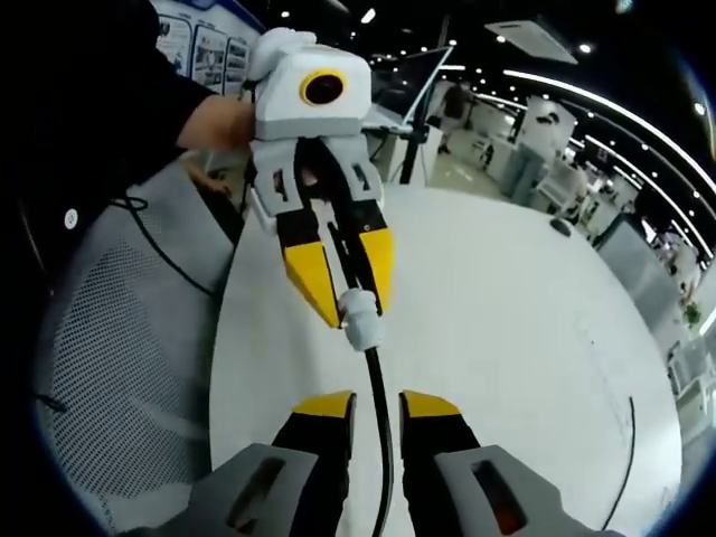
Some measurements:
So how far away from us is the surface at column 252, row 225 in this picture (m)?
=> 0.359 m
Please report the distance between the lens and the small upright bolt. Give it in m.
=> This photo doesn't show any small upright bolt.
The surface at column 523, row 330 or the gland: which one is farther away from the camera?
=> the surface at column 523, row 330
